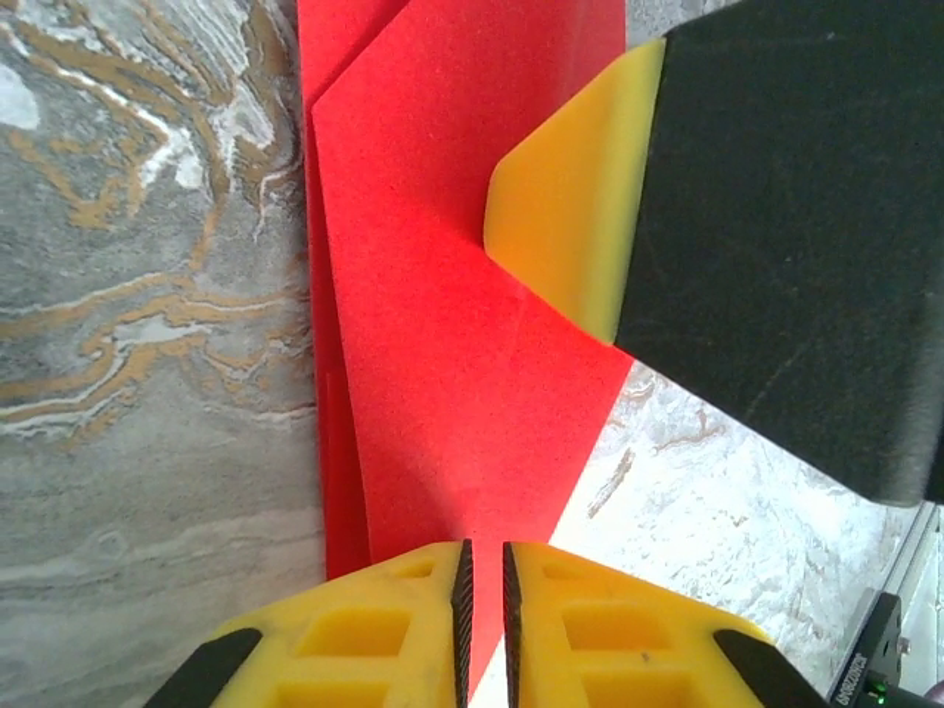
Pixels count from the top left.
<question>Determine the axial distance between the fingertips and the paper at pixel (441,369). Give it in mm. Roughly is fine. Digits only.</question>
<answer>27</answer>
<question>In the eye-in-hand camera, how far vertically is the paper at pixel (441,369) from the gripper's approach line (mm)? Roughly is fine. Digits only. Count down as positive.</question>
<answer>-23</answer>
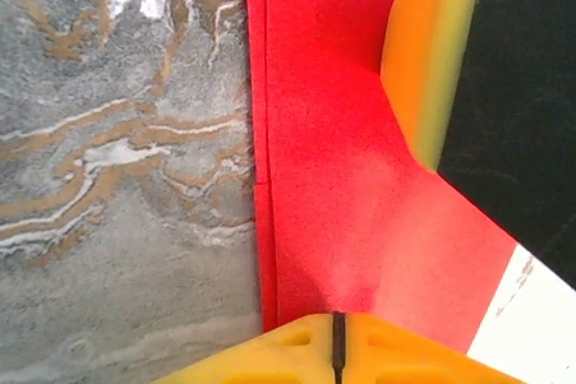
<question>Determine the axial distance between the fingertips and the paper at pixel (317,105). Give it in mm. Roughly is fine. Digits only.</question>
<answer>15</answer>
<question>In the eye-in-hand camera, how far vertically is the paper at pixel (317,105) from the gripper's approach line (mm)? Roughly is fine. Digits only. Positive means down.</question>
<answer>-41</answer>
